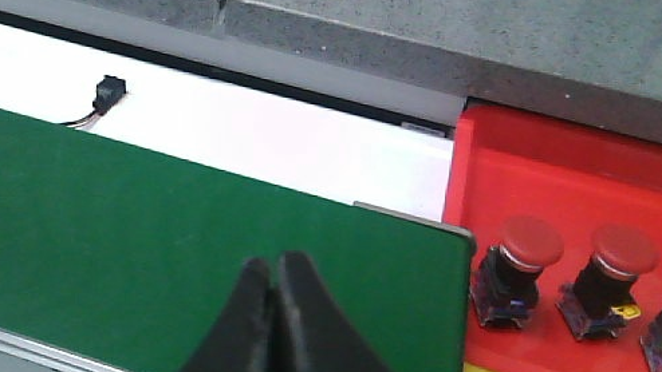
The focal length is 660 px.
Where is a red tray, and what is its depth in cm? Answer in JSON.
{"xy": [576, 177], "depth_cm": 55.8}
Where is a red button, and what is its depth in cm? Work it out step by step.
Position in the image: (532, 242)
Endpoints: (515, 217), (547, 265)
Apparent size = √((547 − 515)² + (265 − 217)²) = 58 px
Real size ≈ 3.4 cm
Depth = focal length × real size / apparent size = 660 × 3.4 / 58 = 38.7 cm
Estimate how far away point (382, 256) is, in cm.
39.4
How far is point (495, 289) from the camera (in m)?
0.42
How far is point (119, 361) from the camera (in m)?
0.33
